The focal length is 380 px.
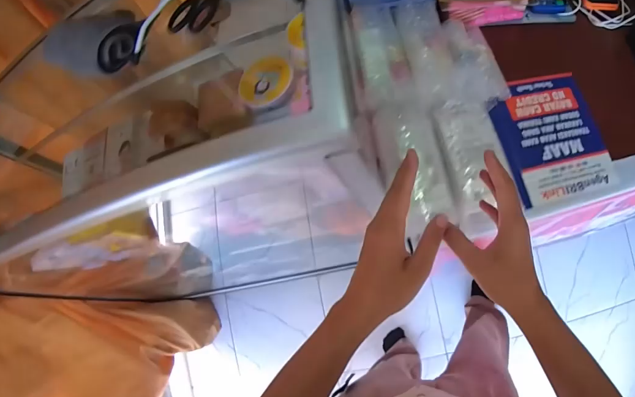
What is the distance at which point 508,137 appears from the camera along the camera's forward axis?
476 mm

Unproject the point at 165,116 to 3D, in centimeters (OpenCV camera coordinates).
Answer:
(-23.5, -12.4, 52.8)

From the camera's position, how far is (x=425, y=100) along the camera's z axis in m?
0.473

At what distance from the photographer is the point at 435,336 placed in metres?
1.138

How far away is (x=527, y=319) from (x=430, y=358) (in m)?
0.939

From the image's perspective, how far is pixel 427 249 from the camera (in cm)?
31.1

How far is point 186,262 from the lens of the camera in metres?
1.327

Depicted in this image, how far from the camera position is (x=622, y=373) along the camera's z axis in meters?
0.888

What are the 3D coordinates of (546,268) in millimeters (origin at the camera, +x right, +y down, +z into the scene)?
(772, 232, 1090)

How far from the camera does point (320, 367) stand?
33.1cm

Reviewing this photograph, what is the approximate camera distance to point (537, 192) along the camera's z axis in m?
0.443

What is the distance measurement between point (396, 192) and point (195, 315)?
48.93 inches

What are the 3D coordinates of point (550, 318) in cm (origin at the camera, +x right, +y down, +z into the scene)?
(20.6, 10.8, 27.8)

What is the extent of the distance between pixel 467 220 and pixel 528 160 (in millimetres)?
131

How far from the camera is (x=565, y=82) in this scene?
0.473 metres
